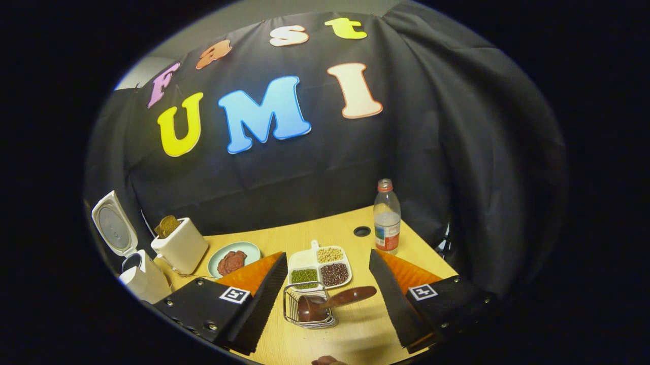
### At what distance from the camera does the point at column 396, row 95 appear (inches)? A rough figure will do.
20 inches

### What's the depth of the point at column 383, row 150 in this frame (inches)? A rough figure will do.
23 inches

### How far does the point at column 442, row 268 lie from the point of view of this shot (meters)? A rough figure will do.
0.25 meters

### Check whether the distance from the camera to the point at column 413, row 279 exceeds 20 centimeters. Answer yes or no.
no

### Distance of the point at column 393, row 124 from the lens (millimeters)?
551 millimeters

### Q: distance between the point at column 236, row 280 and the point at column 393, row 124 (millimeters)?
660 millimeters

